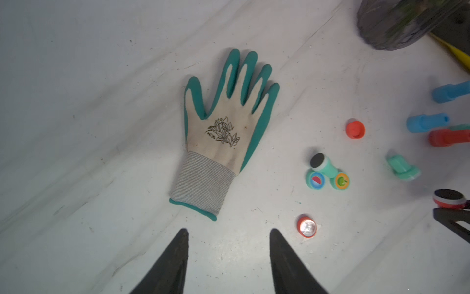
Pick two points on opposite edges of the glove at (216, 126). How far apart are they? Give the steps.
Physical size ≈ 21.5 cm
Edges: (184, 205), (248, 53)
Size in pixels = √((248 − 184)² + (205 − 53)²) = 165 px
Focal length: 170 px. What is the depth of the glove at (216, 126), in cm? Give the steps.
Depth = focal length × physical size / size in pixels = 170 × 21.5 / 165 = 22.2 cm
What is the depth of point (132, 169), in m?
0.230
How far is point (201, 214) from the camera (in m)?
0.233
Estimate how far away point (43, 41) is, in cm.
23.3
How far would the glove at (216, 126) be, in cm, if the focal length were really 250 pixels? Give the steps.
Depth = focal length × physical size / size in pixels = 250 × 21.5 / 165 = 32.6 cm
